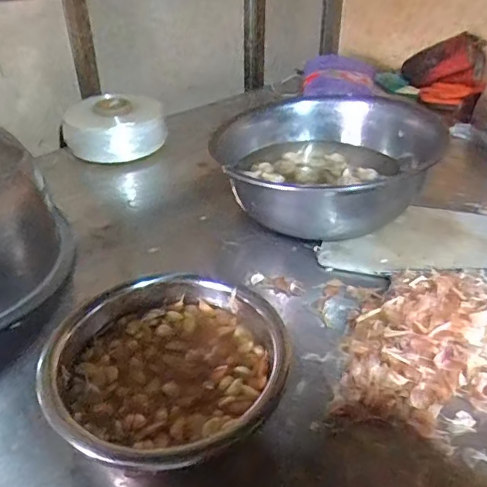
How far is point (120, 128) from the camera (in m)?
1.18
